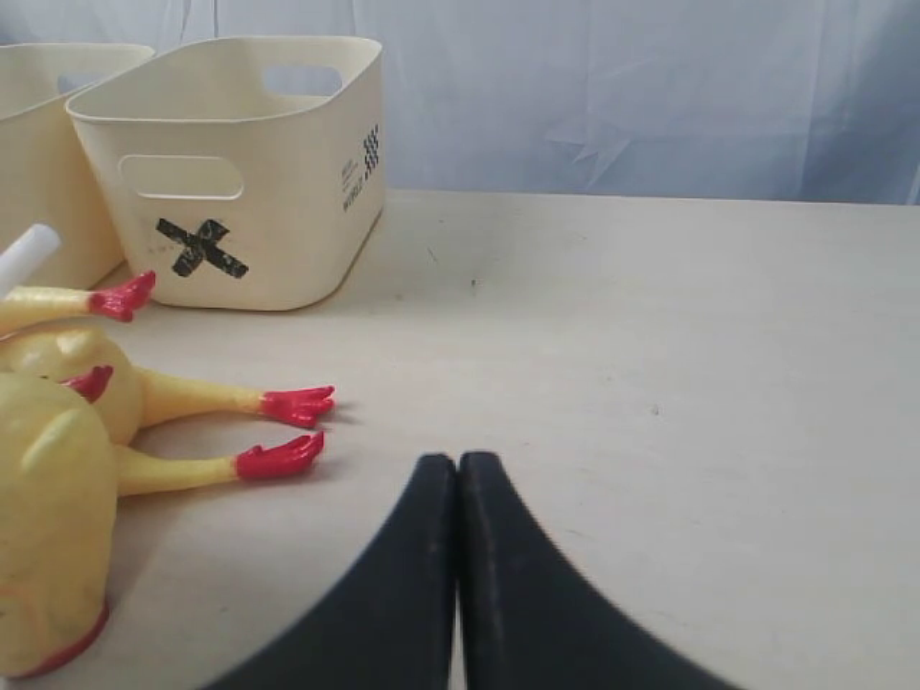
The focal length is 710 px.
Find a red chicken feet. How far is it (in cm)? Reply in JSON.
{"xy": [117, 302], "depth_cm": 33.0}
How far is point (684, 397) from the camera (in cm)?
42.1
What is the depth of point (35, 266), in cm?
26.9
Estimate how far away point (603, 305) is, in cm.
50.9
